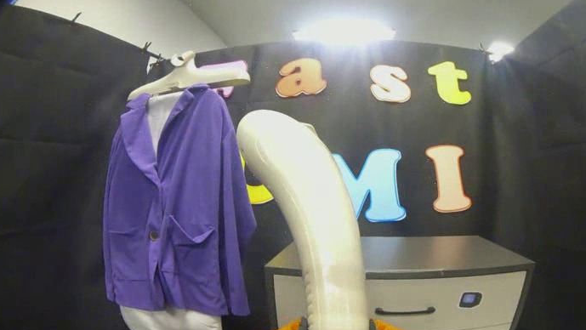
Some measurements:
Question: Depth reading at the point at [437, 165]?
Answer: 96.0 cm

Question: What's the depth to the point at [150, 270]?
Answer: 48.6 cm

Question: Which one is farther, camera-wise: the point at [554, 286] or the point at [483, 145]?
Answer: The point at [483, 145]

Question: What depth does the camera see the point at [528, 173] at?
Answer: 75.3 cm

Question: What's the depth to the point at [469, 155]?
Answer: 94.0 cm

Question: How far is the point at [264, 33] from me, looking through this camera?
Answer: 353.0 cm

